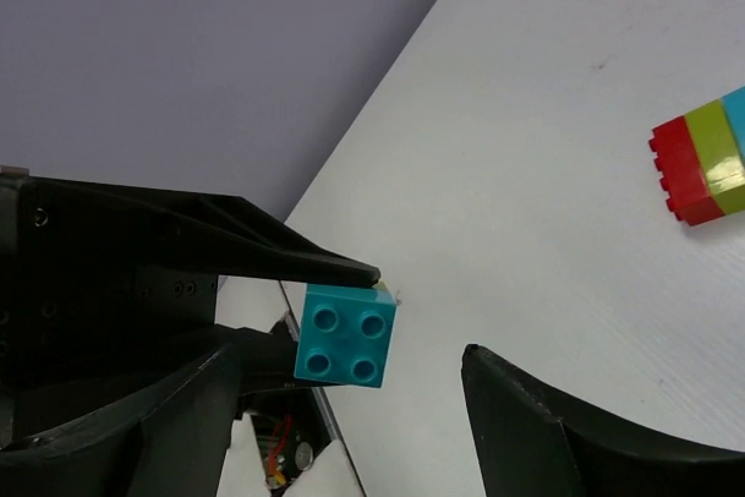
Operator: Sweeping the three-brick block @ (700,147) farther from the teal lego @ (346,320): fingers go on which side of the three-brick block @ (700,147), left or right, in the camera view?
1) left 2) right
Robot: 1
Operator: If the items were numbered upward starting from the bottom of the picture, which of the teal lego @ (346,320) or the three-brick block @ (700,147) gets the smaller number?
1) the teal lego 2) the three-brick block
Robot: 1
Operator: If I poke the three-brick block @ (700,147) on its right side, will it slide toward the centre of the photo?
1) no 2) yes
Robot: 2
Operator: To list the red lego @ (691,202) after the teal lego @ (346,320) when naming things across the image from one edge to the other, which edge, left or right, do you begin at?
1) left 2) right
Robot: 1
